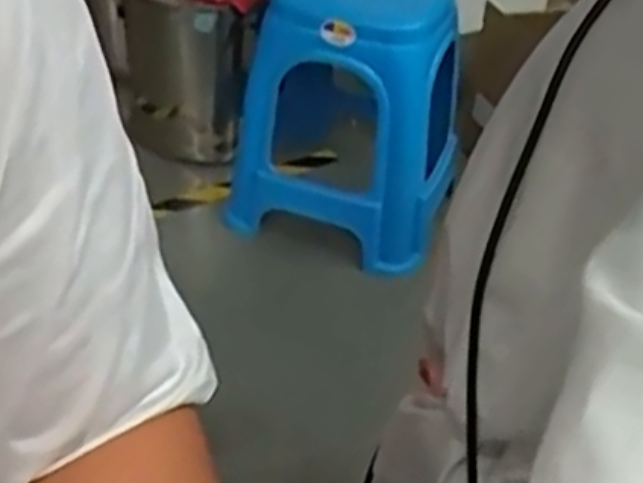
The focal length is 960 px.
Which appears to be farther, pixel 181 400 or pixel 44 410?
pixel 181 400

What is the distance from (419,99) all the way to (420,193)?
0.177 meters

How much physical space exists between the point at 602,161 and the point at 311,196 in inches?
49.80

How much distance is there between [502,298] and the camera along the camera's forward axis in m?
0.545

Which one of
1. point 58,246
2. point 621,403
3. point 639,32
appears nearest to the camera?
point 621,403

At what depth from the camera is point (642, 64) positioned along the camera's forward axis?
376 mm

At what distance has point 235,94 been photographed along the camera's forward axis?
73.45 inches

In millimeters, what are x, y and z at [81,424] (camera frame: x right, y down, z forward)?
(-93, 71, 370)

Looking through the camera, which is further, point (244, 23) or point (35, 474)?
point (244, 23)

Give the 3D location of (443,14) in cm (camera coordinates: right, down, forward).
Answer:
(20.1, -37.4, 159.2)

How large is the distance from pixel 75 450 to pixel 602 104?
271 mm

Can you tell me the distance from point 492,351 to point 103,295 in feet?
0.910

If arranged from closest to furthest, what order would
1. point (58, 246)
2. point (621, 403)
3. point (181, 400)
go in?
point (621, 403) → point (58, 246) → point (181, 400)

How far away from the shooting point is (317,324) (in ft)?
5.371

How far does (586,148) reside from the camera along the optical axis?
0.477 meters

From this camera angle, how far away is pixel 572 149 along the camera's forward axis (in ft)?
1.603

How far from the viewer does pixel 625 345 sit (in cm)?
27.7

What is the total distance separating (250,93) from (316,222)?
0.827 feet

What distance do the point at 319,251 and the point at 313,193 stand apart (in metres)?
0.105

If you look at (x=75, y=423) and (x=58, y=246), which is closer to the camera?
(x=58, y=246)

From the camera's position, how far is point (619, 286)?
0.300 metres

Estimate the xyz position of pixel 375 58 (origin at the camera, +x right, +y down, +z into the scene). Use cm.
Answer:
(8.8, -29.8, 157.4)

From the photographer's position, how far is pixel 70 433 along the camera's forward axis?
0.369 metres
